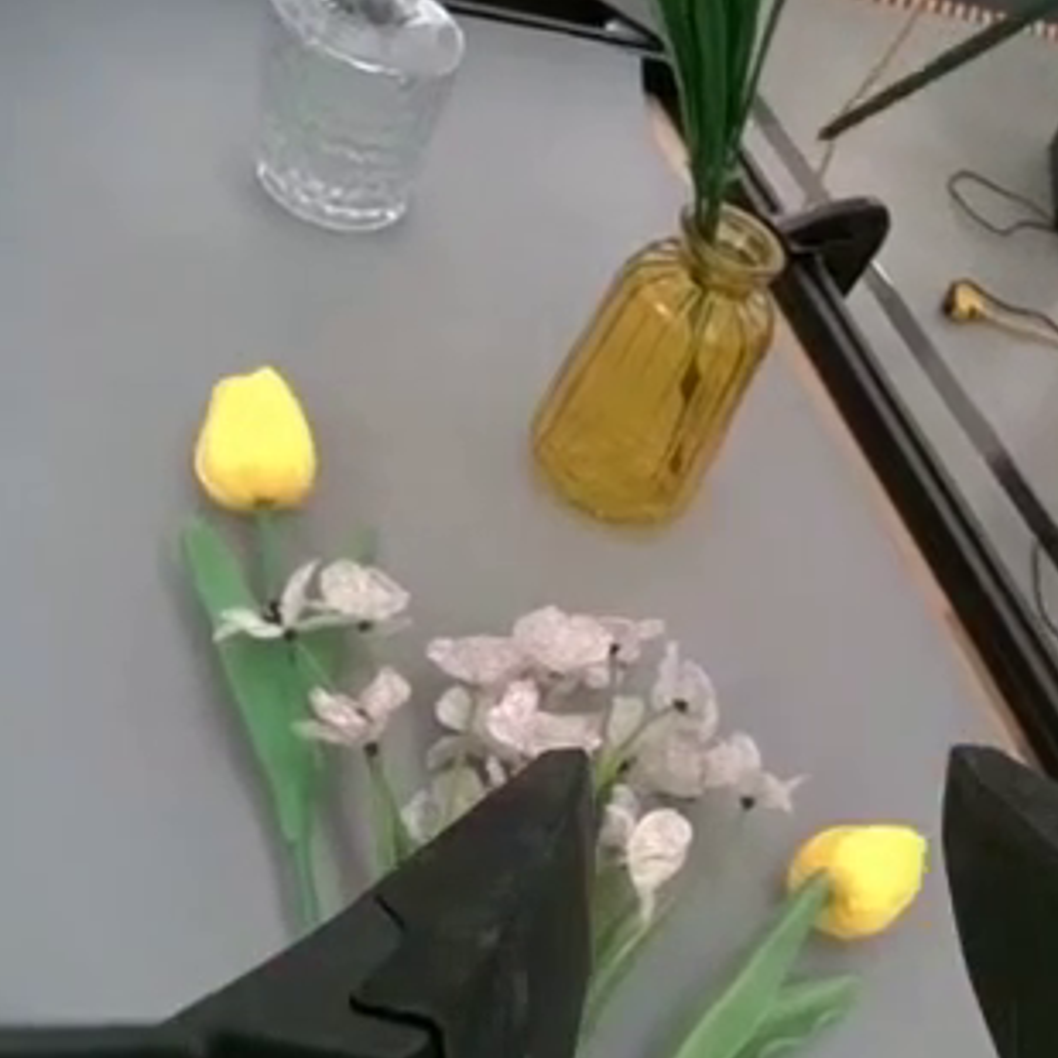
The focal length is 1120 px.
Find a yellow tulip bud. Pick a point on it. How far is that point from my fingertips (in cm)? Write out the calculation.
Where the fingertips would meet: pixel (772, 801), depth ≈ 10.9 cm
Yellow tulip bud: pixel (258, 446), depth ≈ 33.1 cm
Ahead = object depth − fingertip depth = 33.1 − 10.9 = 22.2 cm
Right of the fingertips ≈ -13.2 cm
Down from the fingertips ≈ -6.8 cm
Total distance = √(ahead² + right² + down²) = √(22.2² + (-13.2)² + (-6.8)²) = 26.7 cm
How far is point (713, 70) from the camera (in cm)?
30.5
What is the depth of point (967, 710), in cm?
43.1
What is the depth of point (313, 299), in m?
0.414
